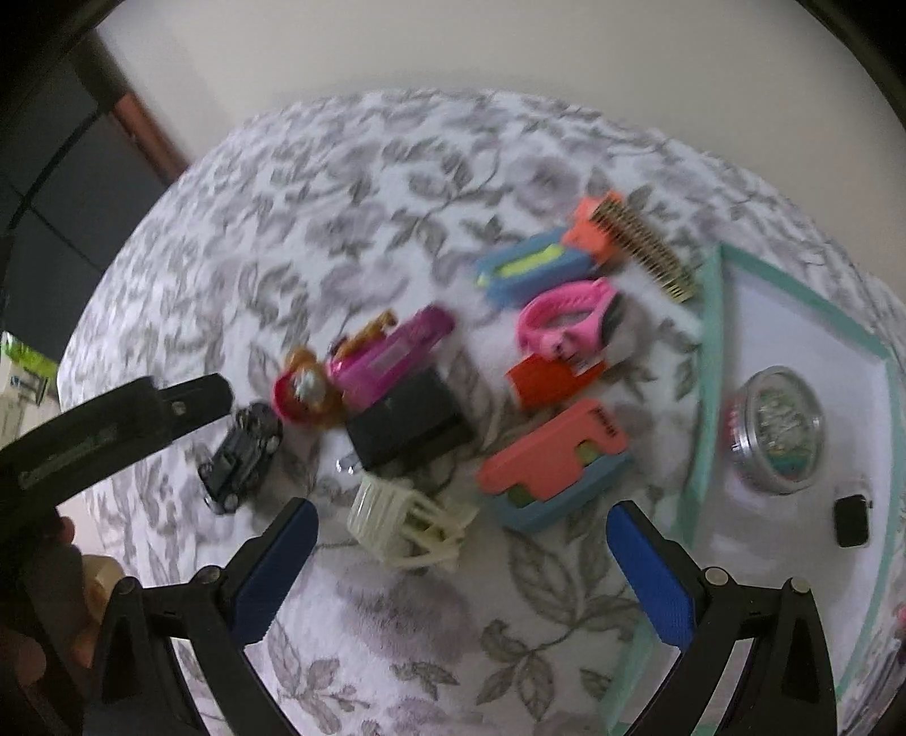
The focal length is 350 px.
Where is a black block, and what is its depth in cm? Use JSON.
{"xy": [411, 424], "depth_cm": 14.6}
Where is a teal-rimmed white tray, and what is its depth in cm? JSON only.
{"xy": [707, 339], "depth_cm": 16.4}
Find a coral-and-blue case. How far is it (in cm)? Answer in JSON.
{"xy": [552, 464], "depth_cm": 15.1}
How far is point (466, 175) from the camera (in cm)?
25.0
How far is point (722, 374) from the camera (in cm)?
16.6
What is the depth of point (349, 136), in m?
0.31
